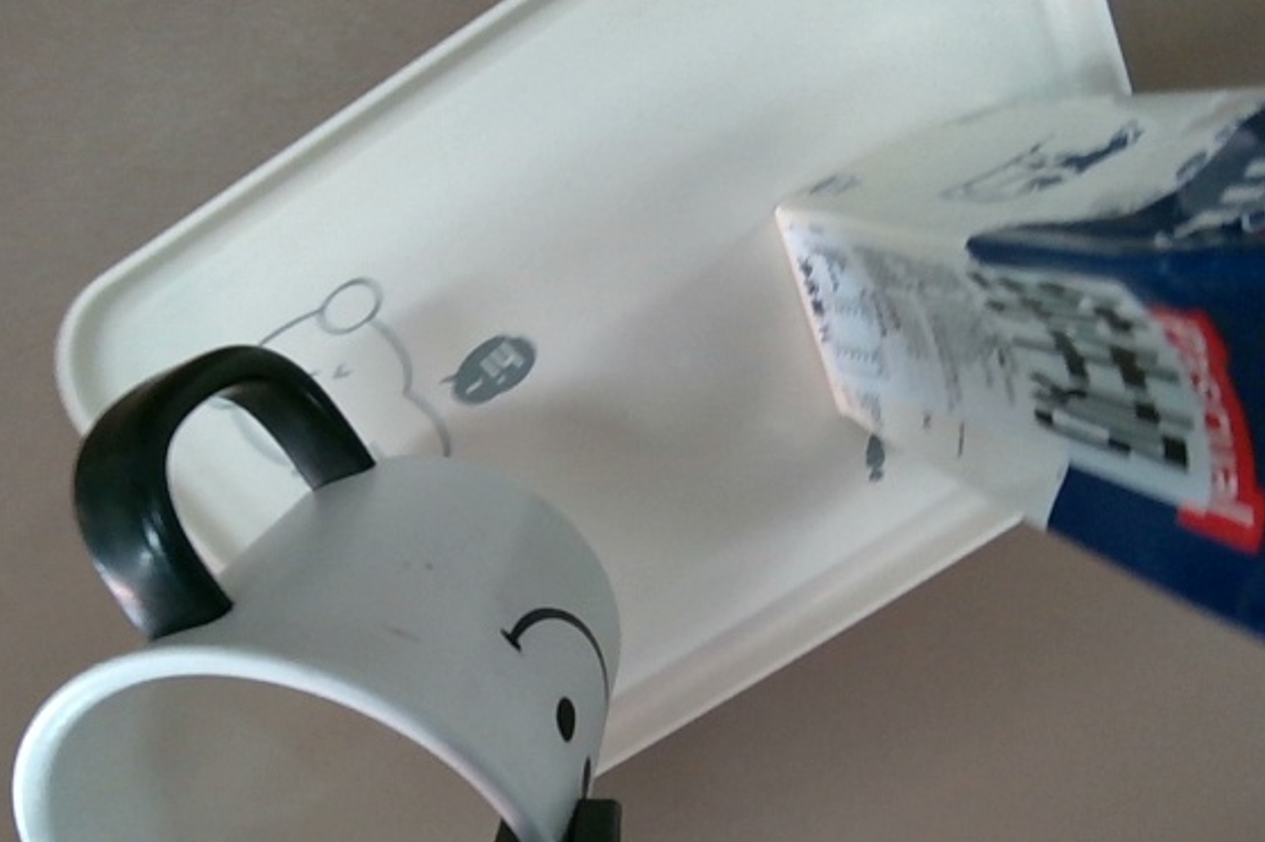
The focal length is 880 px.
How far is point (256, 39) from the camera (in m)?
0.228
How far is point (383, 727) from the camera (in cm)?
23.0
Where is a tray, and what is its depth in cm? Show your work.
Pixel: (517, 259)
Edges: (471, 27), (867, 612)
Size in the image = √((867 - 471)² + (612 - 27)²) = 706 px
Physical size ≈ 22.6 cm
Depth = focal length · physical size / size in the image = 880 · 22.6 / 706 = 28.2 cm
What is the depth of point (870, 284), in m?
0.232
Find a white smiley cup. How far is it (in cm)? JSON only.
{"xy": [241, 779], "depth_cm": 18.9}
